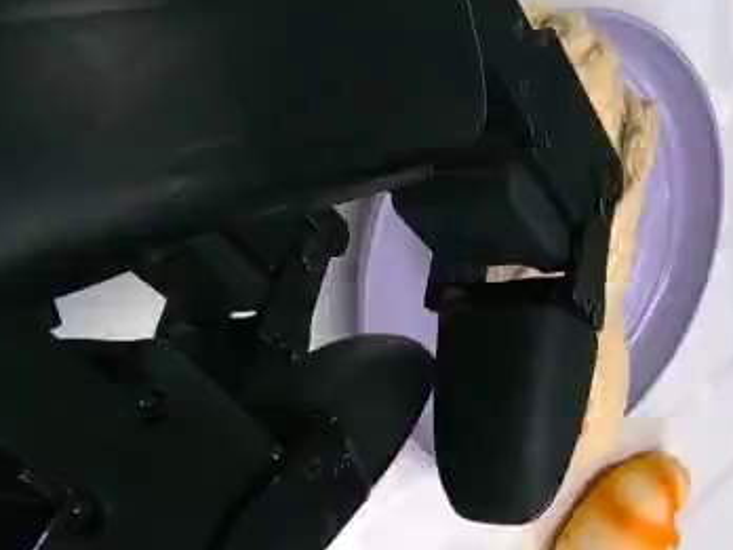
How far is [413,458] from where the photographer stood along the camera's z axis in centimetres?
35.6

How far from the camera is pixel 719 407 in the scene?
1.553 ft

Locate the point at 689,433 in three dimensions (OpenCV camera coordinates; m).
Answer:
(0.190, 0.093, 0.464)

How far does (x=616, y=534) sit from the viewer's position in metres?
0.403

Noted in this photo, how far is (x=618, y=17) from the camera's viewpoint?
1.030 ft

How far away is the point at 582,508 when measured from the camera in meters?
0.417

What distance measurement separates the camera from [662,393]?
438 mm

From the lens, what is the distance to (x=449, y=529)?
379 mm

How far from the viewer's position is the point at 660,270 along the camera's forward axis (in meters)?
0.389

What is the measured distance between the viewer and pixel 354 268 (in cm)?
30.7

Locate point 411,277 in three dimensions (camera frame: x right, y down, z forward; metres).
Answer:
(0.017, 0.001, 0.313)
